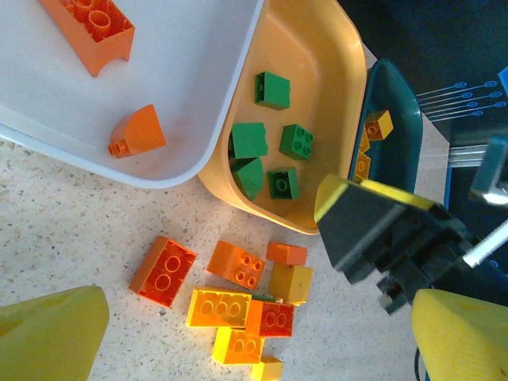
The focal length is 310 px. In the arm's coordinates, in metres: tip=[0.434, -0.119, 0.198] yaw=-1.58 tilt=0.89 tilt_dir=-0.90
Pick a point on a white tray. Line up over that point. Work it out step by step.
White tray: pixel (60, 111)
Spot straight below the gripper: (89, 242)
Offset right in the picture ≈ -0.021 m
Offset up in the picture ≈ 0.094 m
Picture right, in the arm's axes = (cos(yaw), sin(yaw)) = (cos(-1.58), sin(-1.58)) = (-0.009, -1.000)
Picture up, in the arm's axes = (-sin(yaw), cos(yaw)) = (1.000, -0.009)
Move = offset right × picture right + offset up × picture up = -0.021 × (-0.009, -1.000) + 0.094 × (1.000, -0.009) = (0.094, 0.020) m
Target = tip + move = (0.434, -0.119) + (0.094, 0.020) = (0.528, -0.099) m
Distance to move = √(0.094² + 0.020²) = 0.096 m
Lined up before the move (within 0.02 m)? 0.096 ≥ 0.02, so no
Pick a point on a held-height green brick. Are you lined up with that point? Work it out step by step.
Held-height green brick: pixel (297, 139)
Spot straight below the gripper: (89, 242)
Offset right in the picture ≈ 0.204 m
Offset up in the picture ≈ 0.101 m
Picture right, in the arm's axes = (cos(yaw), sin(yaw)) = (cos(-1.58), sin(-1.58)) = (-0.009, -1.000)
Picture up, in the arm's axes = (-sin(yaw), cos(yaw)) = (1.000, -0.009)
Move = offset right × picture right + offset up × picture up = 0.204 × (-0.009, -1.000) + 0.101 × (1.000, -0.009) = (0.099, -0.205) m
Target = tip + move = (0.434, -0.119) + (0.099, -0.205) = (0.533, -0.324) m
Distance to move = √(0.099² + (-0.205)²) = 0.228 m
Lined up (within 0.02 m)? 0.228 ≥ 0.02, so no
